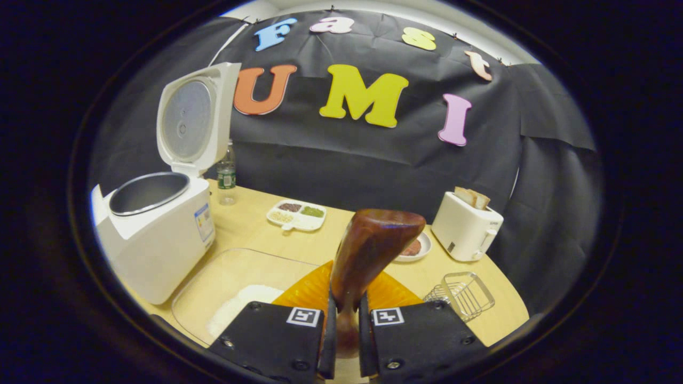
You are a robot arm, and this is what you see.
Q1. Given 3 centimetres, is pixel (386, 243) nearer the camera than that? Yes or no?
A1. No

Q2. Out of pixel (218, 264) and pixel (227, 90), which is closer in?
A2. pixel (227, 90)

Q3. Find the depth of pixel (248, 202). In centimeters, please. Digits only.
A3. 54.3

Q4. Which is the closer of the two, pixel (456, 129) or pixel (341, 297)?
A4. pixel (341, 297)

Q5. What depth does the camera see pixel (267, 273) at in centimeters? Digits only.
A5. 26.6

Q6. Between pixel (267, 273) and pixel (386, 243), how far is it in centimeters? Digits only.
A6. 29.4

